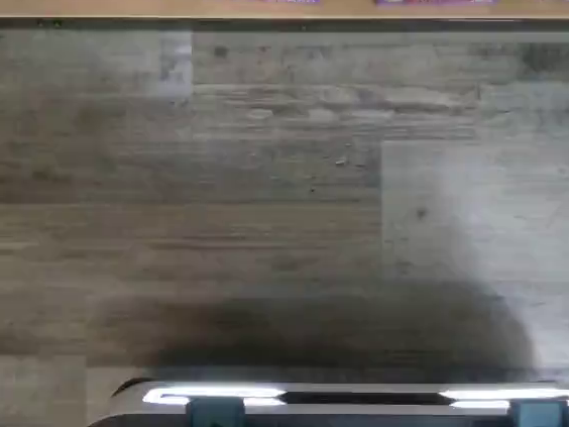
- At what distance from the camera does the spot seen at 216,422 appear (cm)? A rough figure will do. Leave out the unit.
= 49
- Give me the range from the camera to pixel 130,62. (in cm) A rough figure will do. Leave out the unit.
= 80
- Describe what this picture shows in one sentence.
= A view down onto a grey-brown wood-look floor, with the edge of a tan board holding partly visible purple items at the top and part of a gripper with shiny strips and dark teal pieces at the bottom.
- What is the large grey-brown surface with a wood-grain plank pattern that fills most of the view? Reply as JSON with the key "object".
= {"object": "floor"}
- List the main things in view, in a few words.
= plank floor, tan board edge, purple items, gripper parts
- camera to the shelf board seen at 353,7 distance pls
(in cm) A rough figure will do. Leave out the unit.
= 73
